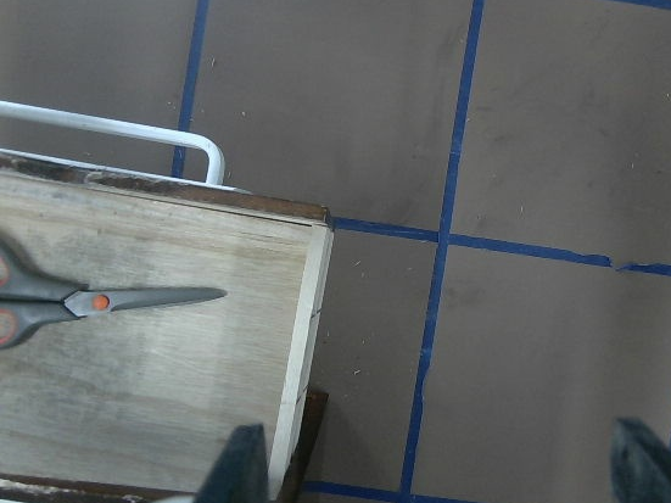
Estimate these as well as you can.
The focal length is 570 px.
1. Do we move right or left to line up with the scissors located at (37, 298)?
left
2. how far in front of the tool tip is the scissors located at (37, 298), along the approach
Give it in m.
0.211
